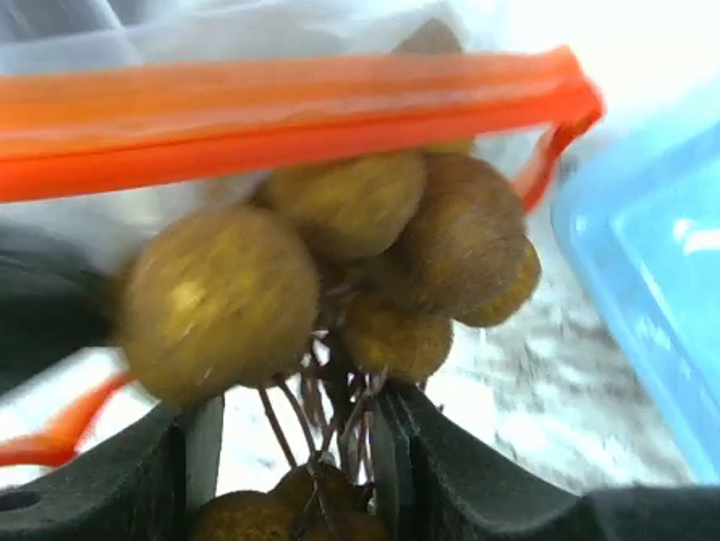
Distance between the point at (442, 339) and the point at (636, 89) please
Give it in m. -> 0.197 m.
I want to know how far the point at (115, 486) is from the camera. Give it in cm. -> 7.7 cm.
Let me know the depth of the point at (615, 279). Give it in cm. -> 22.5 cm.
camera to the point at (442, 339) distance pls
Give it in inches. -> 4.8 in.
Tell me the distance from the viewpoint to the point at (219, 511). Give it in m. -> 0.106 m.
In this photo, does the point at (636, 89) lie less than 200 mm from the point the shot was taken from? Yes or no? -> No.
